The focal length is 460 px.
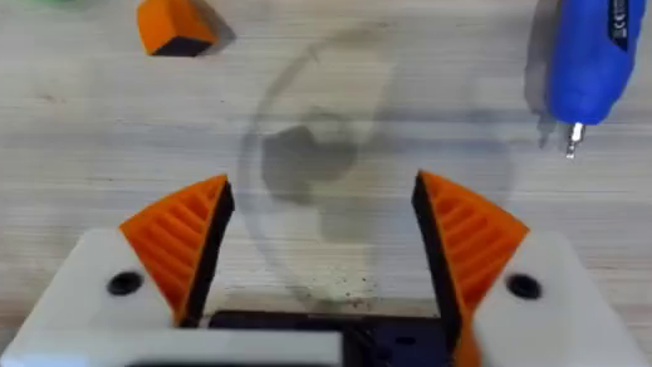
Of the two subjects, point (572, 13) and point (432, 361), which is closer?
point (572, 13)

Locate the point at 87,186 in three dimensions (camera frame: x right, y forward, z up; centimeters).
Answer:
(-18.5, 35.0, -0.2)

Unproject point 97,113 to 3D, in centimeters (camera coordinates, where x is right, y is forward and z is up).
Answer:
(-17.1, 33.6, 5.2)

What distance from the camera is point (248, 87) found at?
1.083 feet

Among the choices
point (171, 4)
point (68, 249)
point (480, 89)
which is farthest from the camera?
point (68, 249)

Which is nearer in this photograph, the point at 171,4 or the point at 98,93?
the point at 171,4

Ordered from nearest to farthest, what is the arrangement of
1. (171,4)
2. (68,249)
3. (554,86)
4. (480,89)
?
(171,4) < (554,86) < (480,89) < (68,249)

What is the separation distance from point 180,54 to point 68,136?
0.388 ft

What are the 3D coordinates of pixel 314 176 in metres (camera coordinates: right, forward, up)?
(-0.009, 0.346, 0.005)

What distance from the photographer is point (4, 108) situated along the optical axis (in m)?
0.34

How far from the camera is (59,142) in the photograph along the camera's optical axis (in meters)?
0.34

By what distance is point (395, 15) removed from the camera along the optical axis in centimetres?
31.7

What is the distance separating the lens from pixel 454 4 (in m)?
0.31

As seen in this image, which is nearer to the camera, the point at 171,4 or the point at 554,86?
the point at 171,4

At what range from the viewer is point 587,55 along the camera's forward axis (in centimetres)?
28.3

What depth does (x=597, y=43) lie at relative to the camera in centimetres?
28.0

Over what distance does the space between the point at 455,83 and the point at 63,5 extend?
0.28 meters

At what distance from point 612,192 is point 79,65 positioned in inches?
15.84

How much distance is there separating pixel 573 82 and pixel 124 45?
0.997 feet

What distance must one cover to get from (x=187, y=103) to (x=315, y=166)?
10.5cm

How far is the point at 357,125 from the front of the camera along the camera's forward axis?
0.34 m

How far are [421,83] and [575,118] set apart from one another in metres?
0.10

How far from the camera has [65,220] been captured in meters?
0.36
